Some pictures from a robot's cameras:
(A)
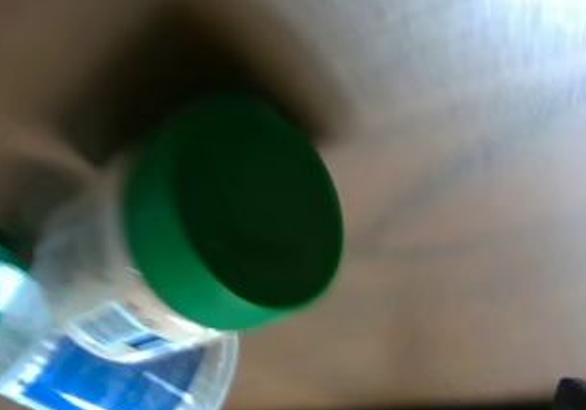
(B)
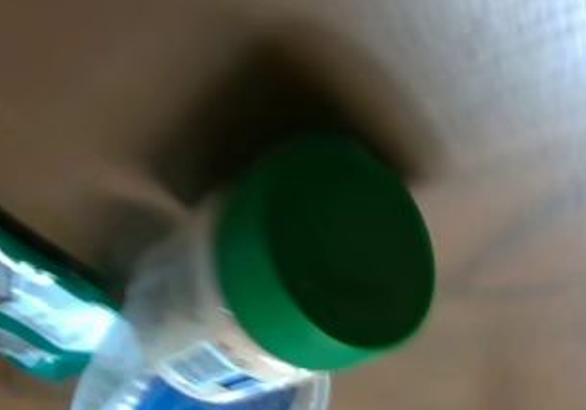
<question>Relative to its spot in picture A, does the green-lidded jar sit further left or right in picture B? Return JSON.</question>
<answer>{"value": "right"}</answer>
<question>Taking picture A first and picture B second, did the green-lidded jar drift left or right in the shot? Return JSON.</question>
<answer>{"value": "right"}</answer>
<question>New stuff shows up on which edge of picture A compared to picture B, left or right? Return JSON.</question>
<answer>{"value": "right"}</answer>
